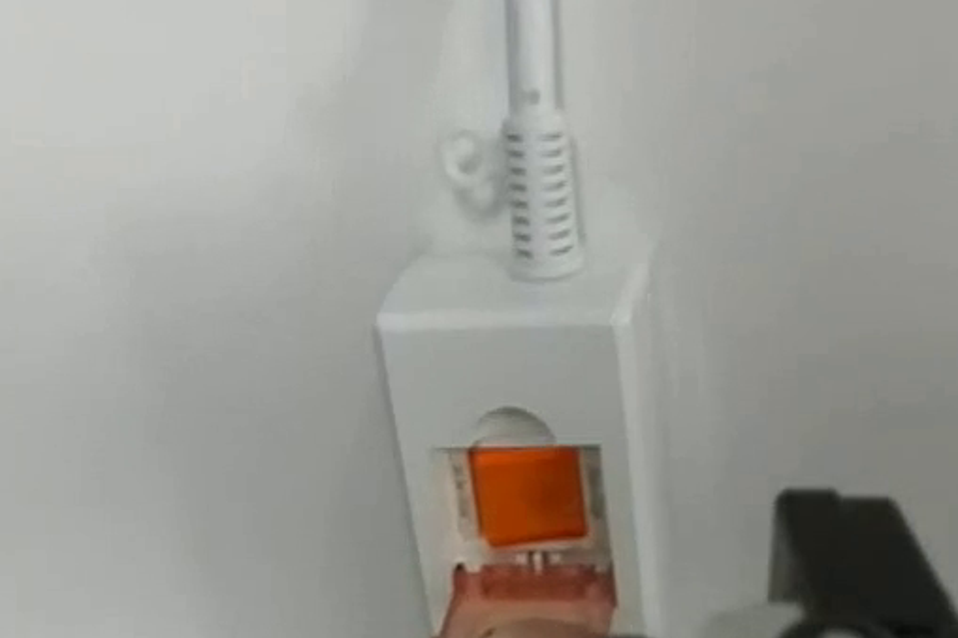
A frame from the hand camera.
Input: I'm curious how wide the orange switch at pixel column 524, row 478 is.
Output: 2.1cm
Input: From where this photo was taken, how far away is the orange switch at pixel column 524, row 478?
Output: 25.3cm
